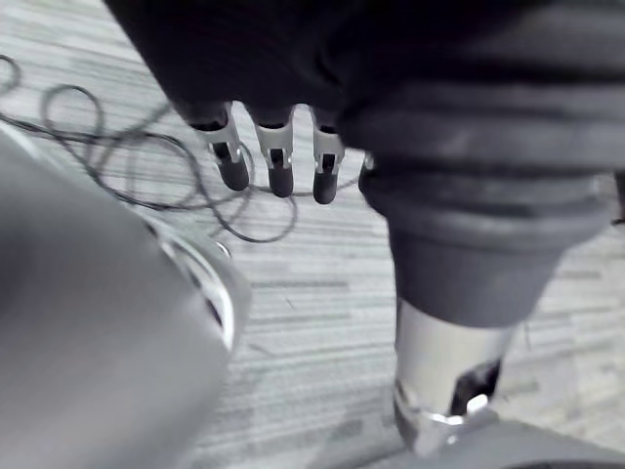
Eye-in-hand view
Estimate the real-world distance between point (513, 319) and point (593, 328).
~125.8 centimeters
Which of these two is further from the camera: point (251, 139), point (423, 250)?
Point (251, 139)
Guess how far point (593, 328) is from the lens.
~97.5 centimeters
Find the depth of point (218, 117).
~10.9 centimeters
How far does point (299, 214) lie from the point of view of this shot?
~64.7 centimeters
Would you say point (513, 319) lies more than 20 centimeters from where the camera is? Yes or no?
No
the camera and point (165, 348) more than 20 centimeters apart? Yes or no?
No
